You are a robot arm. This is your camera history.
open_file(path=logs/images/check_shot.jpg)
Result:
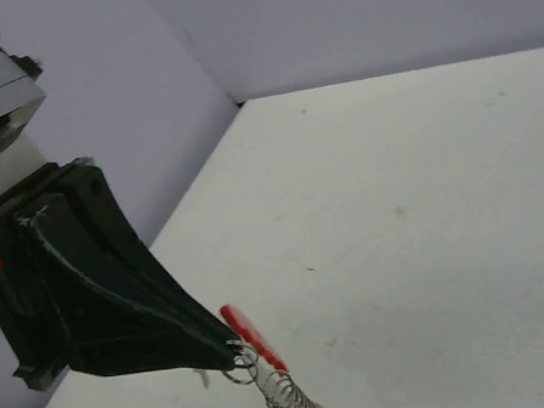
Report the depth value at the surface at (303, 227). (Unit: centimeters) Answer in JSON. {"result_cm": 59.5}
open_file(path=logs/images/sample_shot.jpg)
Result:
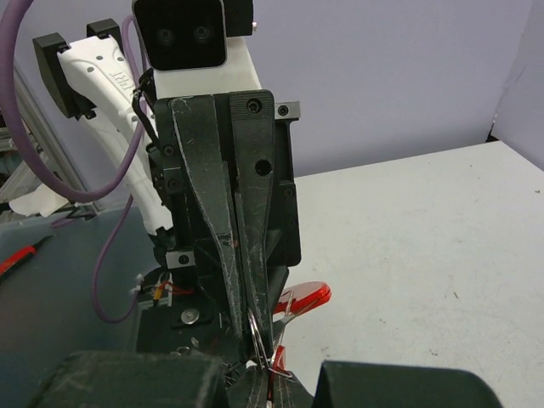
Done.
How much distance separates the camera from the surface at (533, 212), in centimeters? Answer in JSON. {"result_cm": 62.0}
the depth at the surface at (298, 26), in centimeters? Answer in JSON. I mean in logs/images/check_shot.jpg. {"result_cm": 72.9}
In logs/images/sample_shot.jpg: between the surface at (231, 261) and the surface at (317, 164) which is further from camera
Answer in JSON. {"result": "surface at (317, 164)"}
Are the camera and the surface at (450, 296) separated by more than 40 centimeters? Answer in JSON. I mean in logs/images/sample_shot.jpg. {"result": true}
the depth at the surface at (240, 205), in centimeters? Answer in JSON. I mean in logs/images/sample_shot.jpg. {"result_cm": 13.6}
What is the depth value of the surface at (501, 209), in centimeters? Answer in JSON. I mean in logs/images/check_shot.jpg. {"result_cm": 43.6}
